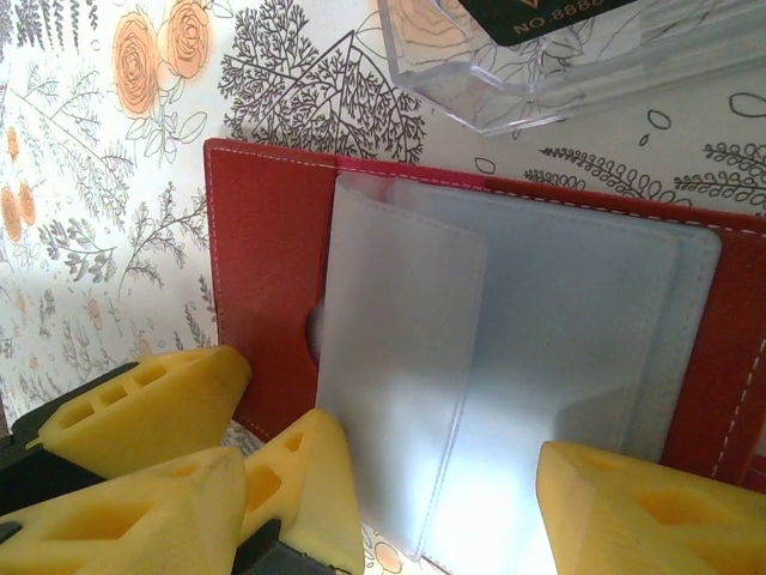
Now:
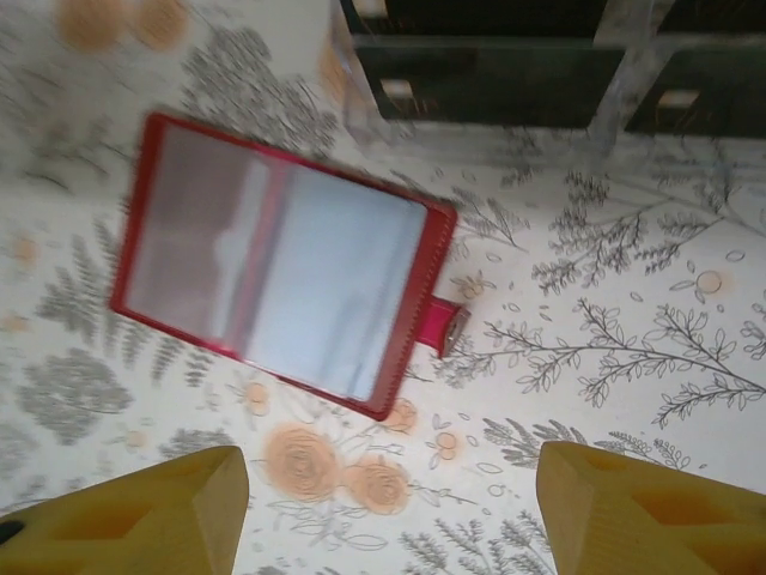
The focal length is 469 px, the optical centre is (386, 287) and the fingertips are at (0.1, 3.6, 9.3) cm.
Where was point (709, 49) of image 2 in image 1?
out of view
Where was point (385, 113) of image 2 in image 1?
[503, 32]
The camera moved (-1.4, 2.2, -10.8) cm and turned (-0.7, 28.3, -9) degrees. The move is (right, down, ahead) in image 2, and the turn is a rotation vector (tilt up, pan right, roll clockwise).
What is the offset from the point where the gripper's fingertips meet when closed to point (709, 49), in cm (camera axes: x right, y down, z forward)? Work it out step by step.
In image 1: out of view, so can't triangulate
Depth: about 13.4 cm
Right of the camera: about 9.4 cm
Down from the camera: about -6.9 cm
From the fingertips = (right, down, depth) - fingertips = (9.4, -6.9, 13.4) - (0.1, 3.6, 9.3) = (9.3, -10.5, 4.1) cm
Between the fingers? no
